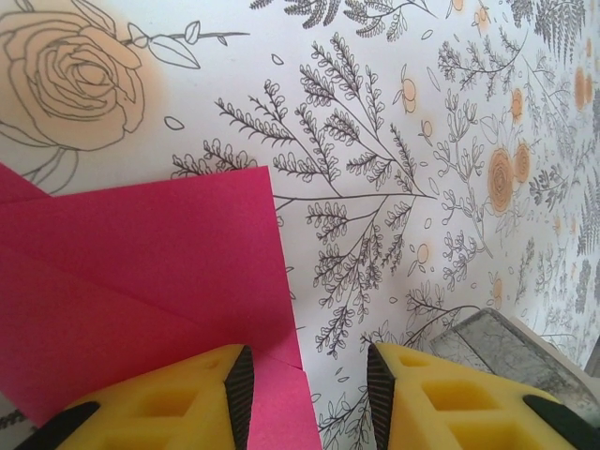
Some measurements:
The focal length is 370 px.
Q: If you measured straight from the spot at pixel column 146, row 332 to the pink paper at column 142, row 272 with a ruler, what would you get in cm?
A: 1.4 cm
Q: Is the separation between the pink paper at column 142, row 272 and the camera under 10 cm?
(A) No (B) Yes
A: (B)
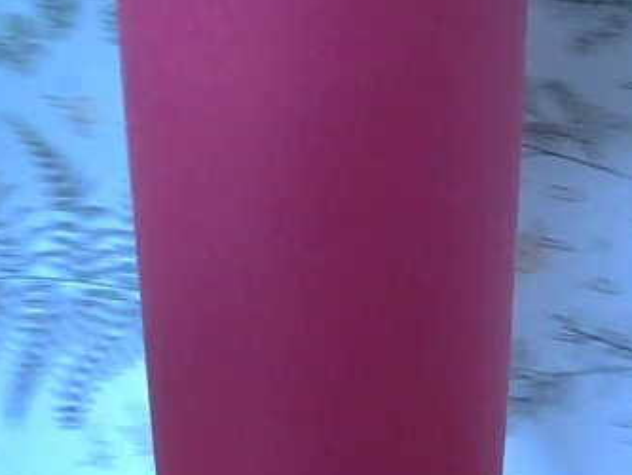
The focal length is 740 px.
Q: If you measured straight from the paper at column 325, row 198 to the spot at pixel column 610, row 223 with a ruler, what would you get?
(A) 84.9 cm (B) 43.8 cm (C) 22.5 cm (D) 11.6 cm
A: (D)
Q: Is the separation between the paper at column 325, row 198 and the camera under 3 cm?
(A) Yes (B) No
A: (B)
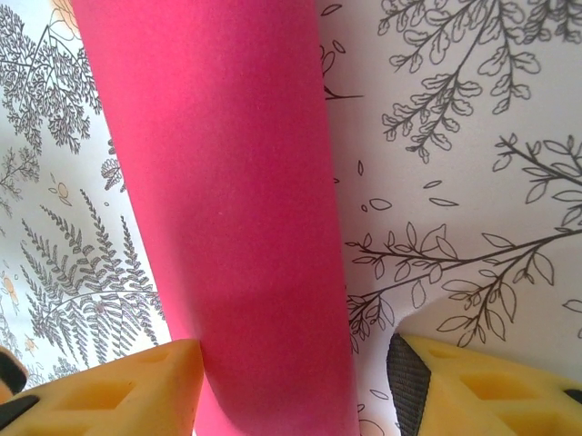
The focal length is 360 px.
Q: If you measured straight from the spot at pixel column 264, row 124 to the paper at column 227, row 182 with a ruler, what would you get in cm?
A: 1.4 cm
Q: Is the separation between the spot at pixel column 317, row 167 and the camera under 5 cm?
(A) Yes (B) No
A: (B)
